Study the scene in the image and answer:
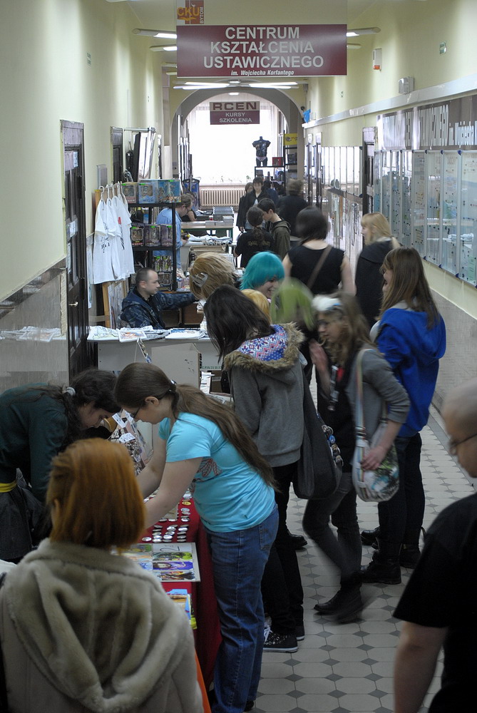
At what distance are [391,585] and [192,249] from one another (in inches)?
300

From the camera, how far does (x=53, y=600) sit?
60.5 inches

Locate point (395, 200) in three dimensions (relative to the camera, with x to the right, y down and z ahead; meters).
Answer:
(1.81, -1.79, 9.39)

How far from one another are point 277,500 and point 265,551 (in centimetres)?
60

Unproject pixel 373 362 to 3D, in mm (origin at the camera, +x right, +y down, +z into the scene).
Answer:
(569, 25, 3426)

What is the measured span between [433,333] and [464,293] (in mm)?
2818

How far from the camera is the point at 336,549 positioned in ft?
12.0

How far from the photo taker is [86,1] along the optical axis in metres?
7.56

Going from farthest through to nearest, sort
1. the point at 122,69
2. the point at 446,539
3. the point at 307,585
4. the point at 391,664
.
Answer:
the point at 122,69 → the point at 307,585 → the point at 391,664 → the point at 446,539

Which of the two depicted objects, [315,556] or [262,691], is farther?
[315,556]

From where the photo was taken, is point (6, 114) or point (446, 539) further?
point (6, 114)

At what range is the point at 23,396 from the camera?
2898 mm

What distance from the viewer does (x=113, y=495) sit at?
5.18 feet

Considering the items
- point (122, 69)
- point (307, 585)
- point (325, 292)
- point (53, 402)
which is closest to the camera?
point (53, 402)

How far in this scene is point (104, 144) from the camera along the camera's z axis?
8.86 meters

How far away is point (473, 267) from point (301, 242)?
1.38 m

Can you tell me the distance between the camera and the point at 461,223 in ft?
20.9

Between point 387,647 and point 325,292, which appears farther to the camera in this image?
point 325,292

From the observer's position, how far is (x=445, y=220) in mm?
6922

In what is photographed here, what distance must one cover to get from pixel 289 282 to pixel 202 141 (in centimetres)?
3350

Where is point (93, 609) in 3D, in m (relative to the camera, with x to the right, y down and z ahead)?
(-0.28, 0.49, 1.56)

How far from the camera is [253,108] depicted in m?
31.2

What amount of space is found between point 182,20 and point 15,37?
3956mm
